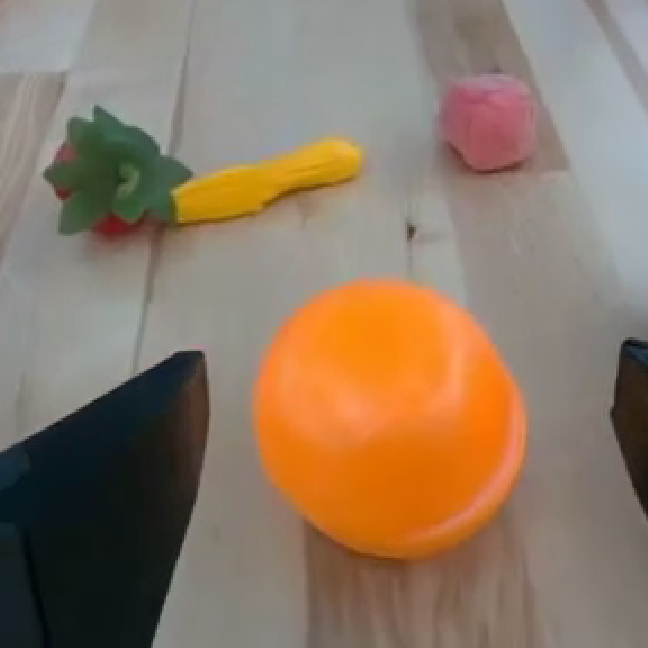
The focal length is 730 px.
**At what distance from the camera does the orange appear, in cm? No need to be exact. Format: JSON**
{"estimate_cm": 13}

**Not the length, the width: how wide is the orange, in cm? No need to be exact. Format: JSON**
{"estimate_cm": 5}

